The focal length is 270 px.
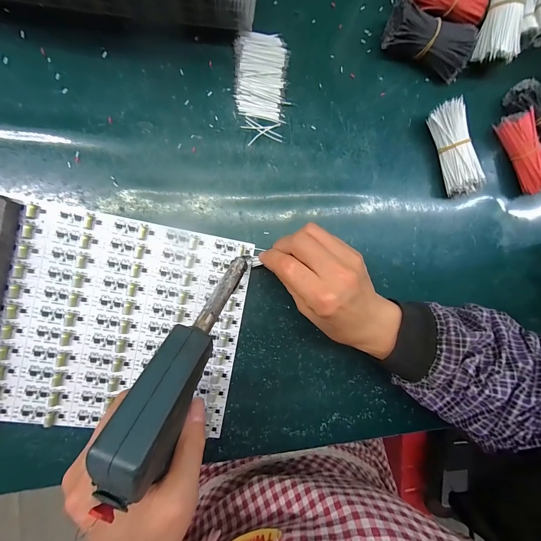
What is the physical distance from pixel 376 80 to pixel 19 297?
41.4cm

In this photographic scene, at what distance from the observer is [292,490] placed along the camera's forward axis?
232 mm

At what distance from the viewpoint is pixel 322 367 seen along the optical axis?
287 mm

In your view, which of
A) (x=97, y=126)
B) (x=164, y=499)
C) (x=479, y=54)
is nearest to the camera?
(x=164, y=499)

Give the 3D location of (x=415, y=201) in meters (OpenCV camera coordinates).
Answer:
(0.165, -0.079, 0.304)

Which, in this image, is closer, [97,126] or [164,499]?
[164,499]

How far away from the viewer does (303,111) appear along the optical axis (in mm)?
279

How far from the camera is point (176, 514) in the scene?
16.1cm

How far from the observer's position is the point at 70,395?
0.246m

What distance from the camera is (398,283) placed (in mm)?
300

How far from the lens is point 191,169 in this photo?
0.857ft

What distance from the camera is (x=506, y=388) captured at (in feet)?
0.764

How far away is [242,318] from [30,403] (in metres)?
0.204

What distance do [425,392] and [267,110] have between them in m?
0.318

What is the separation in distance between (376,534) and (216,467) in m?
0.206

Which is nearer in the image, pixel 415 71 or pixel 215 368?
pixel 215 368

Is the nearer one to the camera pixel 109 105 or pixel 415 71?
pixel 109 105

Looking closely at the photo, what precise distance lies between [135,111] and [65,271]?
16.2 centimetres

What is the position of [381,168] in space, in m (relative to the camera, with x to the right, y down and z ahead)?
(0.124, -0.114, 0.298)

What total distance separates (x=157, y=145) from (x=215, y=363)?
219 mm

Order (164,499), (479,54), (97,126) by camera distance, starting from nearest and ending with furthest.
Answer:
(164,499) < (97,126) < (479,54)

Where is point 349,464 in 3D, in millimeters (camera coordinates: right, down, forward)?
(99, 244, 336)

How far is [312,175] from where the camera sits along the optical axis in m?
0.283
